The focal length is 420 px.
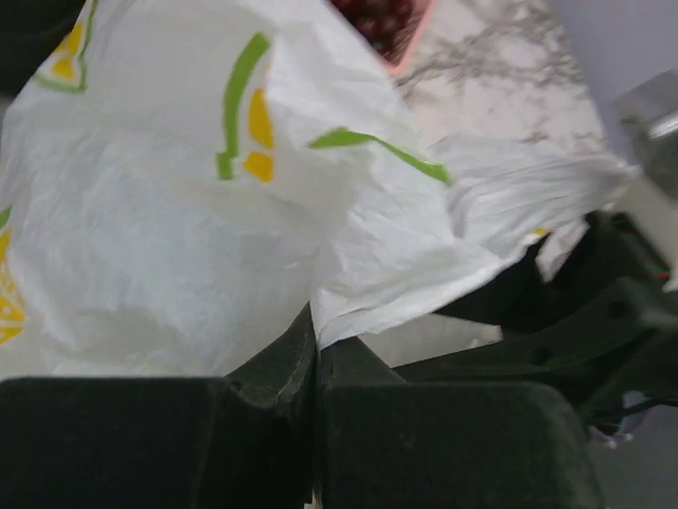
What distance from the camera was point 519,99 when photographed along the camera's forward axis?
22.32 inches

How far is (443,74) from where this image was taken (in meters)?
0.503

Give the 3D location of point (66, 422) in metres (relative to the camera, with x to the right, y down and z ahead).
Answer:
(-0.021, 0.013, 0.032)

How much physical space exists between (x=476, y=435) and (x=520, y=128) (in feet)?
1.969

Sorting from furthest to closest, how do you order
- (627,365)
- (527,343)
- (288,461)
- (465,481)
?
1. (527,343)
2. (627,365)
3. (288,461)
4. (465,481)

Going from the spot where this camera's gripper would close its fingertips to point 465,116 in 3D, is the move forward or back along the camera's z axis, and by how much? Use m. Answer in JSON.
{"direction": "forward", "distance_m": 0.357}

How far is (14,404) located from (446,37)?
59.2cm

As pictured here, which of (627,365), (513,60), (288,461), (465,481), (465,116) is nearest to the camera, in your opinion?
(465,481)

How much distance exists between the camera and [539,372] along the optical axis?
0.160m

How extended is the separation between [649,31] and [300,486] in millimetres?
786

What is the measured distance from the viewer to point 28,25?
20.0 centimetres

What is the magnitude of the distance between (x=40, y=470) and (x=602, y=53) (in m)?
0.829

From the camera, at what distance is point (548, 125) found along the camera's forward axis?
58.5 centimetres

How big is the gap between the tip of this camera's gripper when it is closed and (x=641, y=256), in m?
0.127

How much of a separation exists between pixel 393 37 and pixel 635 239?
297 millimetres

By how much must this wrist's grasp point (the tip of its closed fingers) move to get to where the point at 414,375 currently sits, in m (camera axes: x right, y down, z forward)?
(0.038, 0.032, 0.033)

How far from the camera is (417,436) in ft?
0.103

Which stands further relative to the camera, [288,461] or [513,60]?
[513,60]

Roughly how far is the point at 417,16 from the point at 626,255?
12.88 inches

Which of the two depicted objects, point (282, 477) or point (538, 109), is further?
point (538, 109)

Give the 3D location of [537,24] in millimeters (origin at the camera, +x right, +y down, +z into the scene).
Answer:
(301, -360, 631)

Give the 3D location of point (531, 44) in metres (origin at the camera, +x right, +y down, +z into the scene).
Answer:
(0.282, -0.321, 0.611)

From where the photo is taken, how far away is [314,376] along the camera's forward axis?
87mm

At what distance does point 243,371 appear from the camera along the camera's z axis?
0.284 ft

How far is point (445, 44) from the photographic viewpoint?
518 millimetres

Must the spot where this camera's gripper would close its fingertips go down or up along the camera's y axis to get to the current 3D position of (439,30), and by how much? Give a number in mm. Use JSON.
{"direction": "up", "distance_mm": 307}

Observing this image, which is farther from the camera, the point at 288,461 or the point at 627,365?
the point at 627,365
